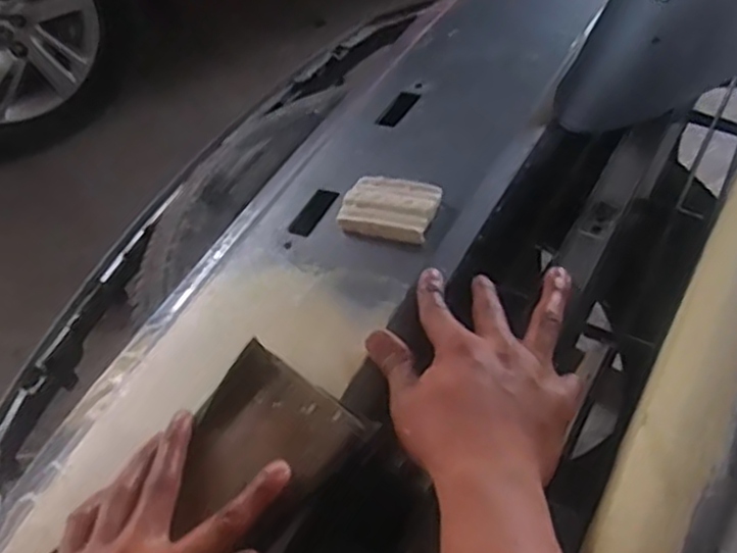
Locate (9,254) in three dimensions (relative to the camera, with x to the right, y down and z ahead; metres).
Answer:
(-0.835, -0.051, 1.783)

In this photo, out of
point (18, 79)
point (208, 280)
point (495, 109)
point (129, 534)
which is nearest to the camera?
point (129, 534)

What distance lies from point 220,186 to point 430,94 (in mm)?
207

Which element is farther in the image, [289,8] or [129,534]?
[289,8]

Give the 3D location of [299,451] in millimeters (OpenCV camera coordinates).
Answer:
(-40, 102, 447)

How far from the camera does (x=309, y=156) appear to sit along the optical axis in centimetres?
66.3

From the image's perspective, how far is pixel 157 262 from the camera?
0.660 m

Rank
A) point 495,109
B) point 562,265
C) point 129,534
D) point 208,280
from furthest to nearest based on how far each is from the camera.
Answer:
point 495,109 → point 208,280 → point 562,265 → point 129,534

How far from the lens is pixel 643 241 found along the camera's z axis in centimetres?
56.7

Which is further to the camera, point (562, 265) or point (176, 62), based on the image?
point (176, 62)

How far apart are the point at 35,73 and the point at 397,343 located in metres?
1.798

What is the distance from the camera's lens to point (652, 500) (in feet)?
1.275

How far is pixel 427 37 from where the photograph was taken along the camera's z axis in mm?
754

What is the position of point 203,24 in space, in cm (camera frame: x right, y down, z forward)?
(-45.4, -69.3, 210.9)

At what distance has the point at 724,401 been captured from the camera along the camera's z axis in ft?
1.402

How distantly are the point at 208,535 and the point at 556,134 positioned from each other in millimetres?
420

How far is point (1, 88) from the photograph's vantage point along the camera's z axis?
1938 millimetres

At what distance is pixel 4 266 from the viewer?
5.810 feet

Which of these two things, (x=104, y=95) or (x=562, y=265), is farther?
(x=104, y=95)

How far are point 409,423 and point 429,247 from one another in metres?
0.161

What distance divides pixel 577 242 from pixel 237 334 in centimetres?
24.6

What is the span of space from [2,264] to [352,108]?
4.494 feet

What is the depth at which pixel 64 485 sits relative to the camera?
1.643 feet
